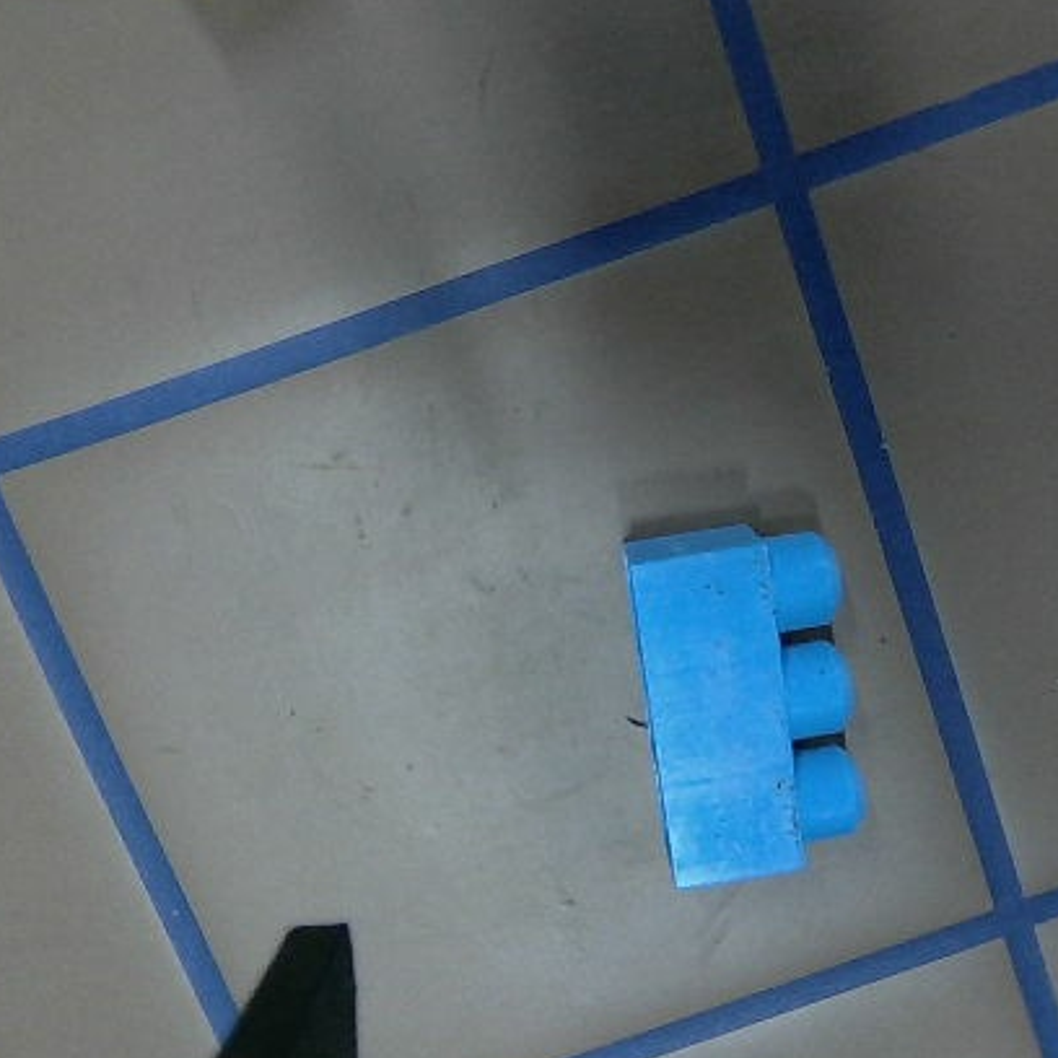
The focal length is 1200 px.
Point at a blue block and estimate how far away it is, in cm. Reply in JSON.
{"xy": [735, 696], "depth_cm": 32.2}
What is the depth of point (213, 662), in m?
0.343
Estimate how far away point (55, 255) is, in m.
0.321
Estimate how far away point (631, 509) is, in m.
0.344
